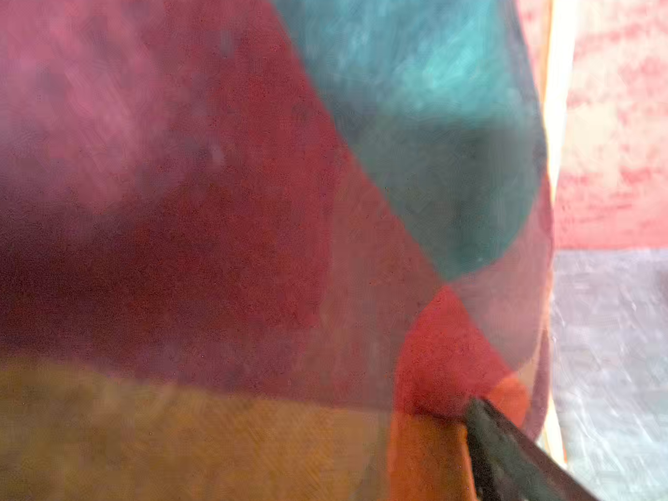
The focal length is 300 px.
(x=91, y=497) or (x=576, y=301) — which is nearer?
(x=91, y=497)

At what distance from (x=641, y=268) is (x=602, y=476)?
0.25 meters

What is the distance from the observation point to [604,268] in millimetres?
406

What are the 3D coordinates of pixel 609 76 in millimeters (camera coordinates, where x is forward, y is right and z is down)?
(302, 275, -162)

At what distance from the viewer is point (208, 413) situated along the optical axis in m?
0.05

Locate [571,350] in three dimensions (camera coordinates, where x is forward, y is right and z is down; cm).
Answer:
(35.2, 27.4, 10.8)

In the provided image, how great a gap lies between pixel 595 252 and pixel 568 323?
0.413 ft

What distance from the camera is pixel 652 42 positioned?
27.7 centimetres

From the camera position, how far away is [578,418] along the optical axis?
0.31 metres

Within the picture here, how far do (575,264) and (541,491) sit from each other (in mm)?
469

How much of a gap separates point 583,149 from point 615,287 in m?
0.17

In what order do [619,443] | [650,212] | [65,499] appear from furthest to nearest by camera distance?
[650,212] → [619,443] → [65,499]

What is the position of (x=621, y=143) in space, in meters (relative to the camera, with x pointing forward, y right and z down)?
(0.336, 0.318, -0.111)

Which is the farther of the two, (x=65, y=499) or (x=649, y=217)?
(x=649, y=217)

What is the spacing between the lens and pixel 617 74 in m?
0.30

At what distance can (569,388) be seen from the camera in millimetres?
327

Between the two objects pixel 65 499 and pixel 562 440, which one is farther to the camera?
pixel 562 440

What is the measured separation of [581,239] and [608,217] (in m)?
0.04

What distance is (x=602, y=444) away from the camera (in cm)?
28.8

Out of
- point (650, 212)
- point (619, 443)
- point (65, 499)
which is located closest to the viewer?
point (65, 499)

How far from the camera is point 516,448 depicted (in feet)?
0.23

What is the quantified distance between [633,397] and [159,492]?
427 mm

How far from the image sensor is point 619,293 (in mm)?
378
